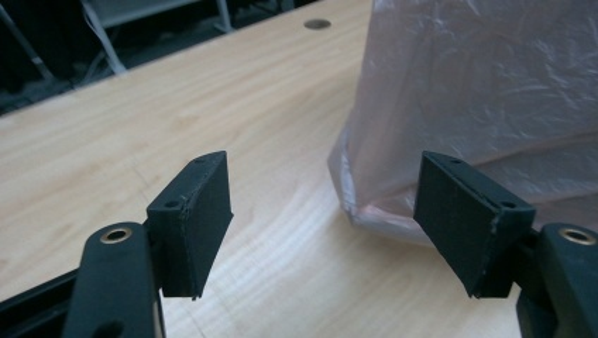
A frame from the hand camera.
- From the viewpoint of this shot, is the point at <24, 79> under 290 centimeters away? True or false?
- true
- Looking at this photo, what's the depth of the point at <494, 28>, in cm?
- Approximately 12.7 centimeters.
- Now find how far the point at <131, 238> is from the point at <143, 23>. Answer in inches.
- I get 93.6 inches.
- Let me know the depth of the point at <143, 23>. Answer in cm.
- 199.5 centimeters.
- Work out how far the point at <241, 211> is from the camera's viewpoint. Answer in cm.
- 27.1 centimeters from the camera.
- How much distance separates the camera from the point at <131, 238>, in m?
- Close to 0.066 meters.
